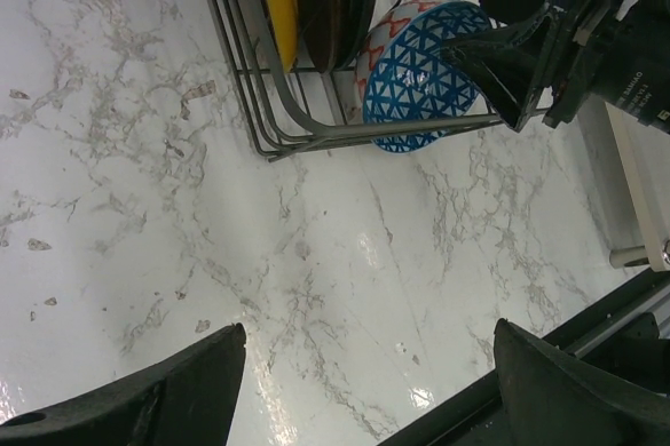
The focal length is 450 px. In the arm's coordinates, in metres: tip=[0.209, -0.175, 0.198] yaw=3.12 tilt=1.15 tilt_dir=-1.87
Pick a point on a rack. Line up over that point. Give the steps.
Rack: at (296, 105)
Going straight down, the gripper lands at: (226, 348)
Offset right in the image ~ 0.000 m
Offset up in the image ~ 0.124 m
Image right, in the arm's axes = (cos(yaw), sin(yaw)) = (cos(3.12), sin(3.12)) = (-1.000, 0.022)
Image up, in the arm's axes = (-sin(yaw), cos(yaw)) = (-0.022, -1.000)
Move = offset right * image right + offset up * image up = 0.000 * (-1.000, 0.022) + 0.124 * (-0.022, -1.000) = (-0.003, -0.124) m
Goal = tip + move = (0.209, -0.175) + (-0.003, -0.124) = (0.206, -0.299) m
Length of the move = sqrt((-0.003)**2 + (-0.124)**2) = 0.124 m
Lined up before moving (within 0.02 m)? 0.124 >= 0.02, so no
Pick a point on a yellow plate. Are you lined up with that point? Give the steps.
Yellow plate: at (286, 39)
Going straight down, the gripper lands at: (226, 348)
Offset right in the image ~ 0.003 m
Offset up in the image ~ 0.183 m
Image right, in the arm's axes = (cos(yaw), sin(yaw)) = (cos(3.12), sin(3.12)) = (-1.000, 0.022)
Image up, in the arm's axes = (-sin(yaw), cos(yaw)) = (-0.022, -1.000)
Move = offset right * image right + offset up * image up = 0.003 * (-1.000, 0.022) + 0.183 * (-0.022, -1.000) = (-0.007, -0.183) m
Goal = tip + move = (0.209, -0.175) + (-0.007, -0.183) = (0.202, -0.358) m
Length of the move = sqrt((-0.007)**2 + (-0.183)**2) = 0.183 m
Lined up (within 0.02 m)? 0.183 >= 0.02, so no
